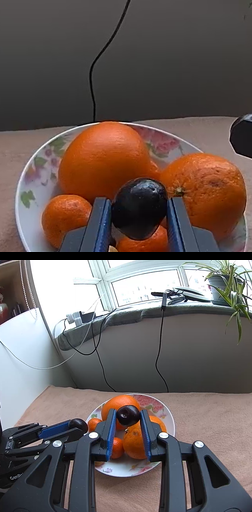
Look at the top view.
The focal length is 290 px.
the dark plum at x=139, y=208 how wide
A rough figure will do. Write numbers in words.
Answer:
two centimetres
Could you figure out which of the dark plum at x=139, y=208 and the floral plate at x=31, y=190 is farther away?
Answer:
the floral plate
